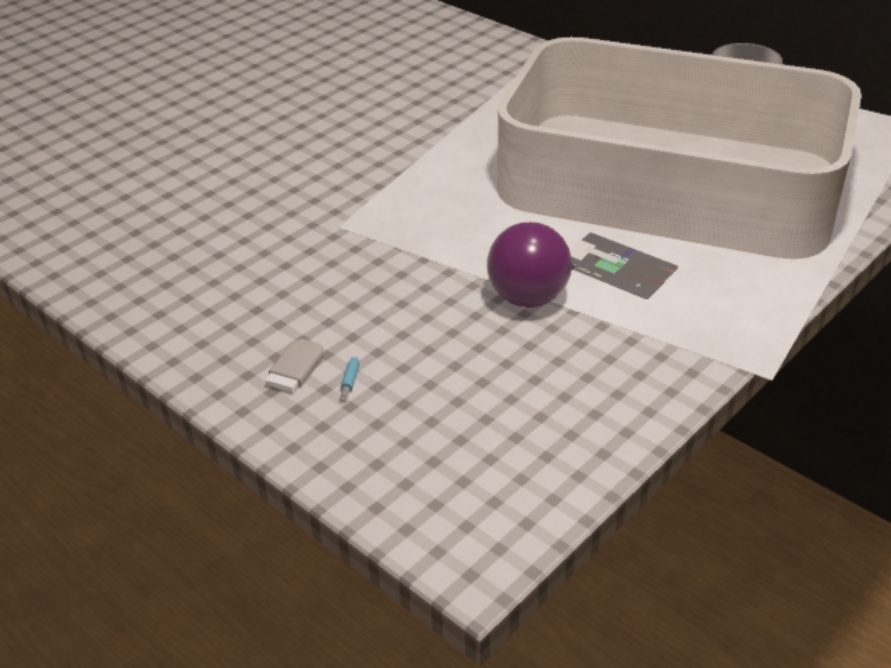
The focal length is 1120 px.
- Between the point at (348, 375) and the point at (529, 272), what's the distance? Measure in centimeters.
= 15.6
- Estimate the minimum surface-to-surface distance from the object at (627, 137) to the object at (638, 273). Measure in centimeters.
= 1.3
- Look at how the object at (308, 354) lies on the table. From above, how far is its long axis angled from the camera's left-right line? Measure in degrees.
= 67
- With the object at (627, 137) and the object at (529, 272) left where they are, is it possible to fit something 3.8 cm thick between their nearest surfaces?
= yes
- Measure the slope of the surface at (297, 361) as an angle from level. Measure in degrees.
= 0
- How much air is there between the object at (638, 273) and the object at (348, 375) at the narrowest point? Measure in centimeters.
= 20.0
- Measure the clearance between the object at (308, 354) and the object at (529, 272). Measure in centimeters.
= 14.0
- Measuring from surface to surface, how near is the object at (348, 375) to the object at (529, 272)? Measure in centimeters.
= 12.1
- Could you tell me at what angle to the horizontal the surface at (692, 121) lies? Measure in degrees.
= 90
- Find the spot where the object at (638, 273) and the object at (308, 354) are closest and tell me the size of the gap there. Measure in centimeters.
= 21.6
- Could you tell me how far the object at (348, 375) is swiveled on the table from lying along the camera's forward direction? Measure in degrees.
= 9
